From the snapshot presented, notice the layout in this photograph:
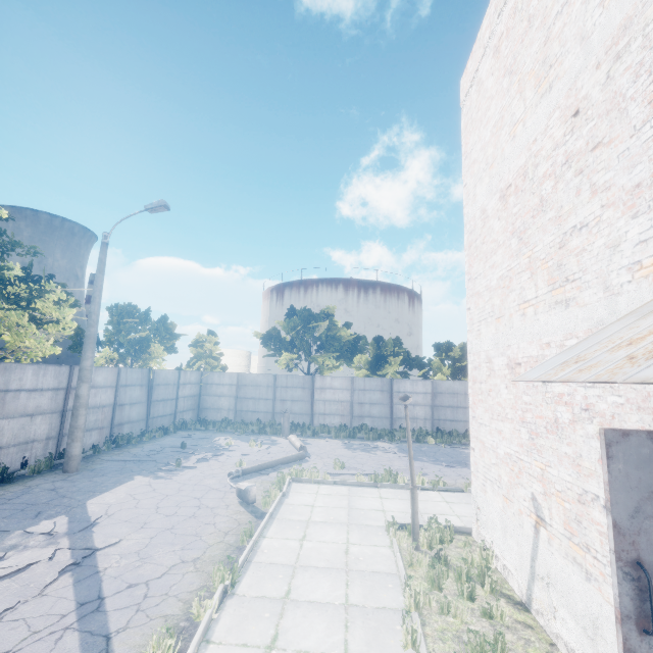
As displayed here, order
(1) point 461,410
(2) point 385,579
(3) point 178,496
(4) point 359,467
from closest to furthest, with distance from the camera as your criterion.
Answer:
(2) point 385,579, (3) point 178,496, (4) point 359,467, (1) point 461,410

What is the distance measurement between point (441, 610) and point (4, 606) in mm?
6734

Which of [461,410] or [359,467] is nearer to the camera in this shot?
[359,467]

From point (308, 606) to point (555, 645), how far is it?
3.61m

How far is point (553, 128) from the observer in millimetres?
5066

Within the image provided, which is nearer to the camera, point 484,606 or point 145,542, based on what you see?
point 484,606

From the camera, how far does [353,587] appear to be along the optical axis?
5.80m

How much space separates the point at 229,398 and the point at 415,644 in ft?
72.5

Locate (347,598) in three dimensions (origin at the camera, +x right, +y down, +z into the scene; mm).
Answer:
(352, 4577, 5496)

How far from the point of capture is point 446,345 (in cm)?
2789

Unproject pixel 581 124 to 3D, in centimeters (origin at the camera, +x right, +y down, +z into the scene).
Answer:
(347, -274, 445)

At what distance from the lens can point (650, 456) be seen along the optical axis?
234 centimetres

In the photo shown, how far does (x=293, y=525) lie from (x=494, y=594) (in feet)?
14.6

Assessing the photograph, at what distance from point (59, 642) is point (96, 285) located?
11.3 meters

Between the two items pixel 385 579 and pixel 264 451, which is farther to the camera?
pixel 264 451

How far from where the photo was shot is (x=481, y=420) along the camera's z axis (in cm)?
755

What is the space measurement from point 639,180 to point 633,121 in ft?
2.27

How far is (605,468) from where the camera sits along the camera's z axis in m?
2.37

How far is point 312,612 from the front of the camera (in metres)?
5.13

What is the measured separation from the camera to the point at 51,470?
1162cm

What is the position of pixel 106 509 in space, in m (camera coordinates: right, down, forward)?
(-5.79, 4.82, 8.60)

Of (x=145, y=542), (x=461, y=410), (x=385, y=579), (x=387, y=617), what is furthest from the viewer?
(x=461, y=410)

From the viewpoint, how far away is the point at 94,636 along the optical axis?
14.8 ft
